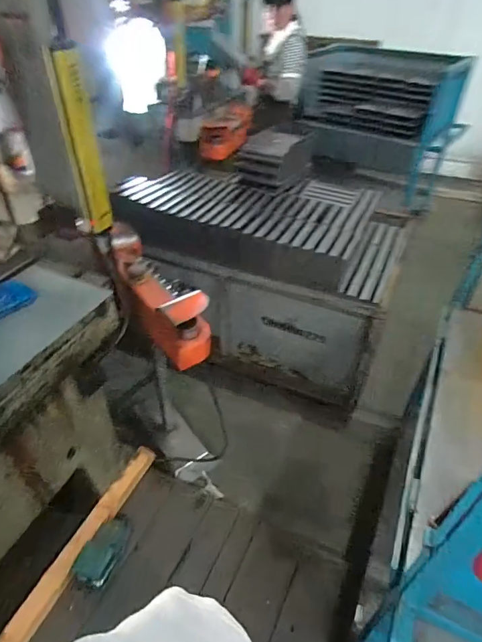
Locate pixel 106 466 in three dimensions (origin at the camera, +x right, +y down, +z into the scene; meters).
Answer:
(-0.437, 0.471, 1.303)

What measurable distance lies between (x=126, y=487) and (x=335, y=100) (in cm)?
246.7

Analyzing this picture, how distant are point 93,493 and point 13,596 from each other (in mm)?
321

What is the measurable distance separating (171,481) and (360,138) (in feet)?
7.56

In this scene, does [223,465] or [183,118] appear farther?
[183,118]

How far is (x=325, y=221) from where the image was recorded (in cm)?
154.1

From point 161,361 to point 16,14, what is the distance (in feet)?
6.50

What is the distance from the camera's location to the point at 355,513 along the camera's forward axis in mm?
1549

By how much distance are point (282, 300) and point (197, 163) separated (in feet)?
3.29

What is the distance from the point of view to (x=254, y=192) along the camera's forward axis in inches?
66.00

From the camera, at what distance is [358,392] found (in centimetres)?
163.4

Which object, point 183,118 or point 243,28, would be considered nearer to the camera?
point 183,118

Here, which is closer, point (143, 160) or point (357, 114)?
point (143, 160)

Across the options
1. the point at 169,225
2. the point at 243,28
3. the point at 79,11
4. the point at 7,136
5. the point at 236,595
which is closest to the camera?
the point at 236,595

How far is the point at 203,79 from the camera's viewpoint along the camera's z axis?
7.570 feet

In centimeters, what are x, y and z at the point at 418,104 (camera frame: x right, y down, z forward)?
(103.3, -125.5, 246.2)

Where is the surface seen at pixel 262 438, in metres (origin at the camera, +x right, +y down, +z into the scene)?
(0.086, 0.484, 1.676)

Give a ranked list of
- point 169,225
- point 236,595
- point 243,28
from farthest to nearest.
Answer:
point 243,28
point 169,225
point 236,595

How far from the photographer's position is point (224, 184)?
171.5 cm

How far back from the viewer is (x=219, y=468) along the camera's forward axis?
5.302 feet

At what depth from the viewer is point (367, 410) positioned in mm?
1696

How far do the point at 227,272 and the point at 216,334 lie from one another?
0.33 meters

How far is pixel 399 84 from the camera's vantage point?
2.44 metres
